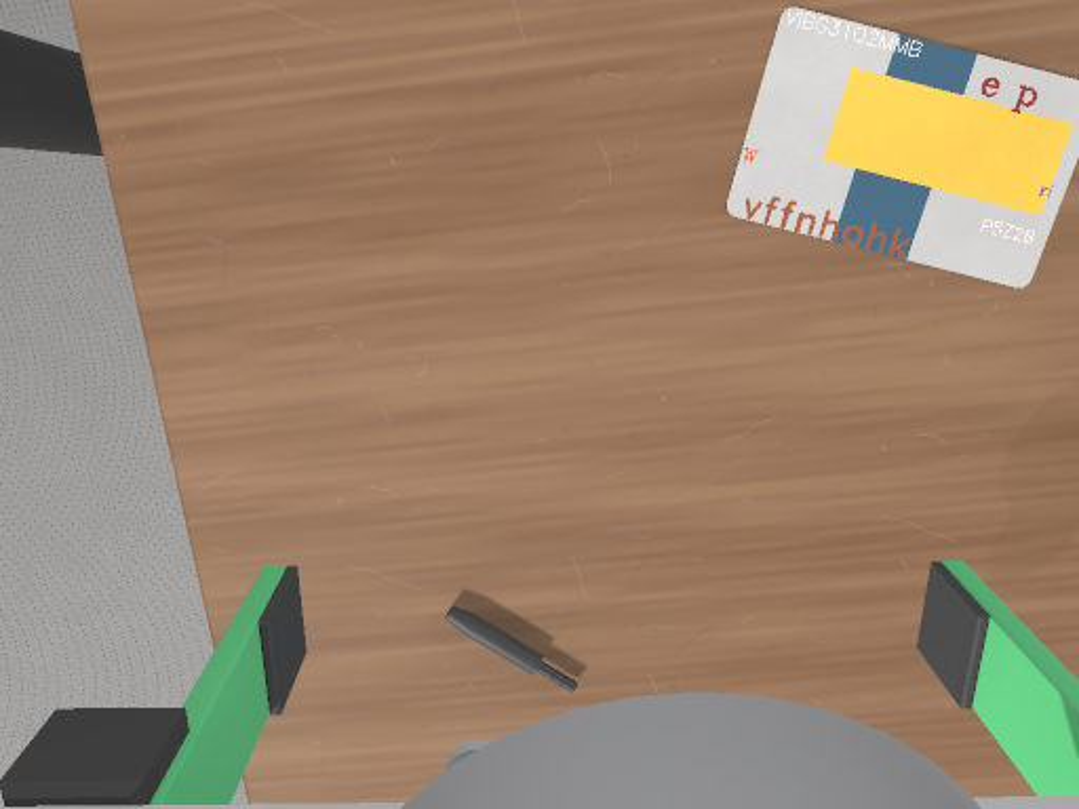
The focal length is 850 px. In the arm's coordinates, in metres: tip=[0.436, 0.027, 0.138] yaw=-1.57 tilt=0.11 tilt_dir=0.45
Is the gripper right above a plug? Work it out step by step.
Plug: pixel (506, 645)
Where the gripper would land: (592, 409)
Error right in the picture ≈ -0.025 m
Error up in the picture ≈ -0.072 m
Picture right, in the arm's axes = (cos(yaw), sin(yaw)) = (cos(-1.57), sin(-1.57)) = (0.001, -1.000)
Picture up, in the arm's axes = (-sin(yaw), cos(yaw)) = (1.000, 0.001)
Move = error right * picture right + error up * picture up = -0.025 * (0.001, -1.000) + (-0.072) * (1.000, 0.001) = (-0.072, 0.025) m
New position = tip + move = (0.436, 0.027) + (-0.072, 0.025) = (0.364, 0.052) m
Distance to move = sqrt((-0.072)^2 + 0.025^2) = 0.076 m
Lined up (within 0.02 m)? 0.076 >= 0.02, so no
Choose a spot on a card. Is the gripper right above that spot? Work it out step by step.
Card: pixel (907, 148)
Where the gripper would land: (592, 409)
Error right in the picture ≈ 0.083 m
Error up in the picture ≈ 0.072 m
Picture right, in the arm's axes = (cos(yaw), sin(yaw)) = (cos(-1.57), sin(-1.57)) = (0.001, -1.000)
Picture up, in the arm's axes = (-sin(yaw), cos(yaw)) = (1.000, 0.001)
Move = error right * picture right + error up * picture up = 0.083 * (0.001, -1.000) + 0.072 * (1.000, 0.001) = (0.072, -0.083) m
New position = tip + move = (0.436, 0.027) + (0.072, -0.083) = (0.508, -0.056) m
Distance to move = sqrt(0.072^2 + (-0.083)^2) = 0.110 m
Lined up (within 0.02 m)? 0.110 >= 0.02, so no
